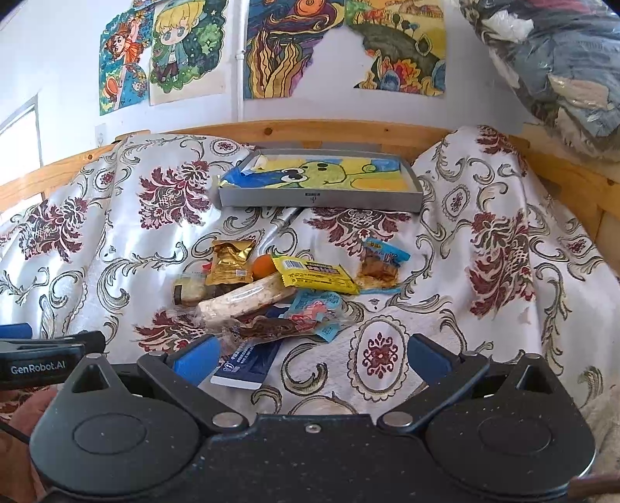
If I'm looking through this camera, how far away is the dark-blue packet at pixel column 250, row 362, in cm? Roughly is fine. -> Approx. 25 cm
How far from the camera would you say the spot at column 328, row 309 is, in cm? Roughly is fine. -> Approx. 33 cm
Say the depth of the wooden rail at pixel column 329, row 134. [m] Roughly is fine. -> Approx. 0.64 m
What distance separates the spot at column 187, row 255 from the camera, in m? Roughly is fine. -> Approx. 0.44 m
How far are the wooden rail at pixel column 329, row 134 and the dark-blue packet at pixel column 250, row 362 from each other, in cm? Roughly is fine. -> Approx. 57 cm
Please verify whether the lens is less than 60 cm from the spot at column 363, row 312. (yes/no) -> Yes
